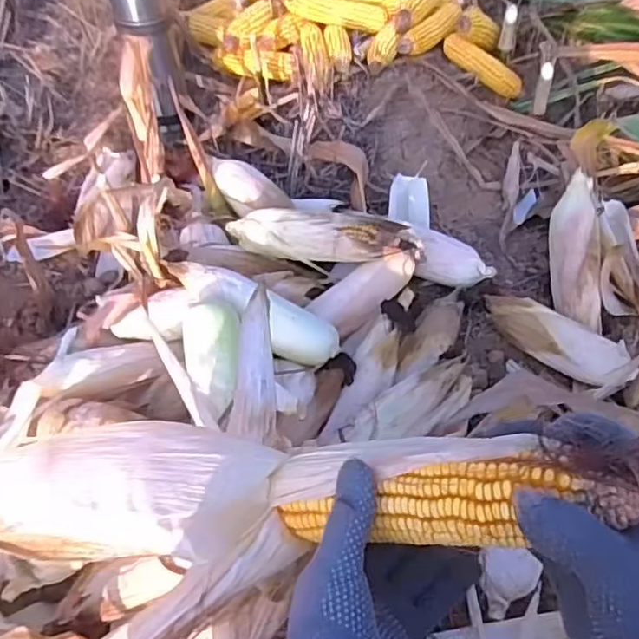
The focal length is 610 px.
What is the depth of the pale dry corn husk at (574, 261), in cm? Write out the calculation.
Opposite edges: (577, 168), (577, 322)
True size ≈ 22.7 cm
Size in pixels = 322 - 168 = 154 px
Distance from the camera = focal length × true size / size in pixels = 610 × 22.7 / 154 = 89.9 cm
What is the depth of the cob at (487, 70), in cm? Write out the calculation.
Opposite edges: (444, 39), (521, 94)
True size ≈ 20.3 cm
Size in pixels = √((521 - 444)² + (94 - 39)²) = 95 px
Distance from the camera = focal length × true size / size in pixels = 610 × 20.3 / 95 = 130.3 cm
